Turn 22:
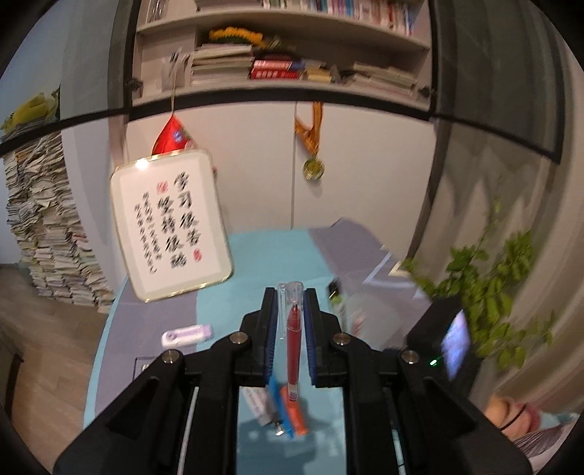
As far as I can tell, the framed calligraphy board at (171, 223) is 33.5cm from the camera.
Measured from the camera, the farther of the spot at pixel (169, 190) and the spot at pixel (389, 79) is the spot at pixel (389, 79).
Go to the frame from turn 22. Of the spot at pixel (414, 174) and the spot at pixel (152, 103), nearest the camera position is the spot at pixel (152, 103).
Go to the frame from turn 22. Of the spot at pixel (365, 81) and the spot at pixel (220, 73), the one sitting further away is the spot at pixel (365, 81).
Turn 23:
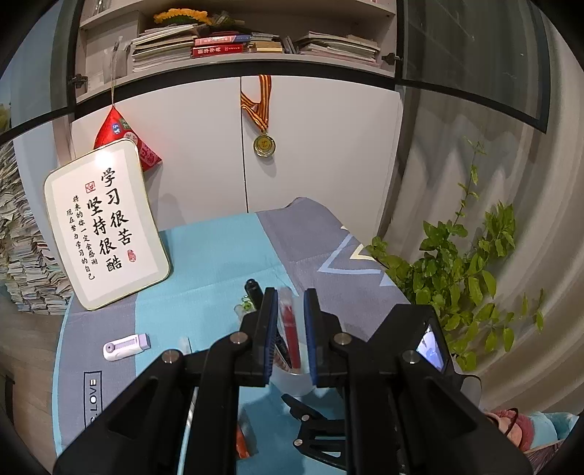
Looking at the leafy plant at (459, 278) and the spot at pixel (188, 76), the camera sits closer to the spot at pixel (188, 76).
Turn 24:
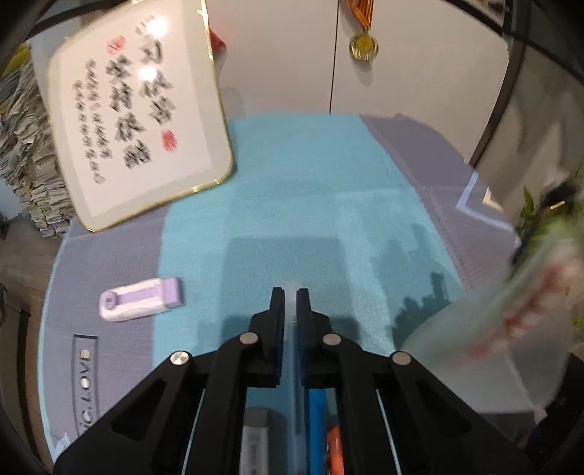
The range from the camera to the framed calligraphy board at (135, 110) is 14.3cm.
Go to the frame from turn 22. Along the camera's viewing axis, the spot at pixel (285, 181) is 65.9cm out.
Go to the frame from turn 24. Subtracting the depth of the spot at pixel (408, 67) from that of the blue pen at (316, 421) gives -25.7cm.
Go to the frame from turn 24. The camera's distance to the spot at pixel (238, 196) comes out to 20.1cm.
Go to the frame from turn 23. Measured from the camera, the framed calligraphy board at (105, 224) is 25.3cm away.
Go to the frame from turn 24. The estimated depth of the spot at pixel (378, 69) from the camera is 37.1cm.
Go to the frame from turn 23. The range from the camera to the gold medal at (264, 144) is 55.6cm.
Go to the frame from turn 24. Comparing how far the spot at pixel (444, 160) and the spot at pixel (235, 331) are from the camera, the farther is the spot at pixel (444, 160).
